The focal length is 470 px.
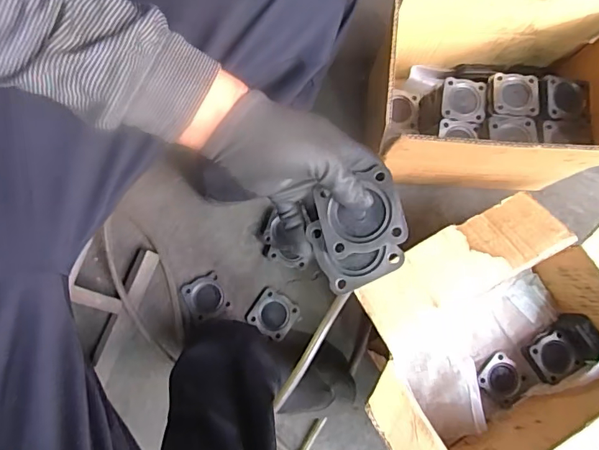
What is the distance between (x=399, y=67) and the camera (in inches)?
32.21

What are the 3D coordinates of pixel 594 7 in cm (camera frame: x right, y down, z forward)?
(40.3, -29.6, 64.5)

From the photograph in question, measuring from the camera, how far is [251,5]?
14.08 inches

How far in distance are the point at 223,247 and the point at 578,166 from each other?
562mm

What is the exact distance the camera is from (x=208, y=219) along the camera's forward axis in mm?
830

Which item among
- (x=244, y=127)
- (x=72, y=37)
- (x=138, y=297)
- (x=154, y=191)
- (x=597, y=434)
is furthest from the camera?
(x=154, y=191)

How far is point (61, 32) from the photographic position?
0.935 ft

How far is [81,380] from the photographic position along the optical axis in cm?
37.1

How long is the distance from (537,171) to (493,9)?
24.6 centimetres

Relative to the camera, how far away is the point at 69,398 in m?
0.363

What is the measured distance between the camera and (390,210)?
0.401 meters

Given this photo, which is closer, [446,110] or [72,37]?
[72,37]

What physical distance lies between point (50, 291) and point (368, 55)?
69.9cm

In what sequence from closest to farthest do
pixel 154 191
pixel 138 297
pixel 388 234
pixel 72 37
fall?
pixel 72 37 → pixel 388 234 → pixel 138 297 → pixel 154 191

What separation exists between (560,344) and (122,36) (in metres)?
0.767

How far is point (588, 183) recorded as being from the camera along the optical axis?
85.3 cm

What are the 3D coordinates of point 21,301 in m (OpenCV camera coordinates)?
(-0.219, 0.061, 0.373)

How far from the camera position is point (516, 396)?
76.0 centimetres

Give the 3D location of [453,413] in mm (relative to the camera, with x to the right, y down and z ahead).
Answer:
(233, 285, 713)

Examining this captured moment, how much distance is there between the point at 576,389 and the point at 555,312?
131 mm

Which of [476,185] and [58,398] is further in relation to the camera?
[476,185]

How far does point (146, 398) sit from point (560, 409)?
2.007 ft

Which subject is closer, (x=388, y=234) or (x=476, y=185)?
(x=388, y=234)
